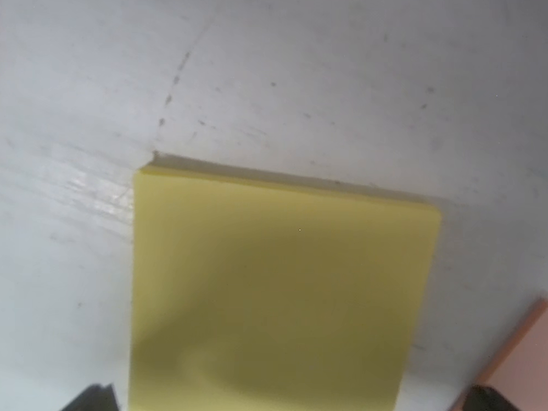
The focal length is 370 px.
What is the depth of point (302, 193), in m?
0.092
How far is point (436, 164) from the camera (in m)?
0.095
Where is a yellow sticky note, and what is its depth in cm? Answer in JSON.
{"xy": [280, 277], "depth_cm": 9.8}
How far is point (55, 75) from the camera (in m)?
0.089
